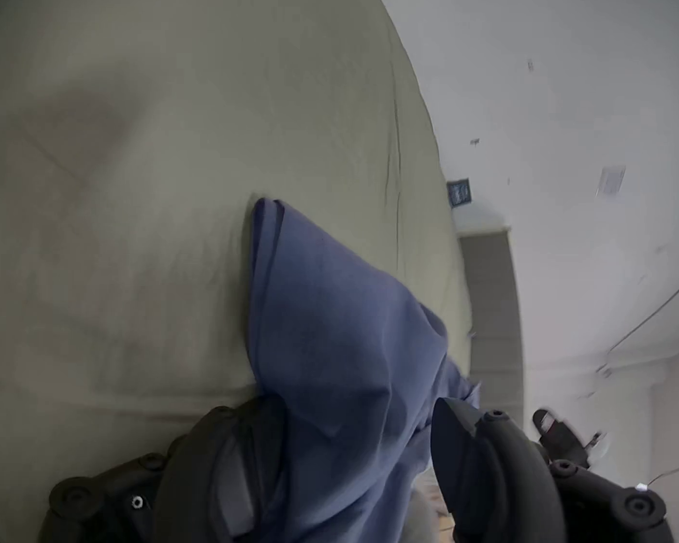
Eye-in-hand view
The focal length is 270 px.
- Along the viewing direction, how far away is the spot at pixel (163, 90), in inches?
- 3.3 inches
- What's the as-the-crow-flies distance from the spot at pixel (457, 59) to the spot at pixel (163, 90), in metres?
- 1.105 metres
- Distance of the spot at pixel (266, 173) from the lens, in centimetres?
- 14.3 centimetres
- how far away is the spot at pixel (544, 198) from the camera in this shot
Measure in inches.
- 47.2 inches
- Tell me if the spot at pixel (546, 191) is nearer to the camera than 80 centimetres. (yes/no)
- no
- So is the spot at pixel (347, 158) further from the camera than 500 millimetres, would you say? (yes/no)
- no
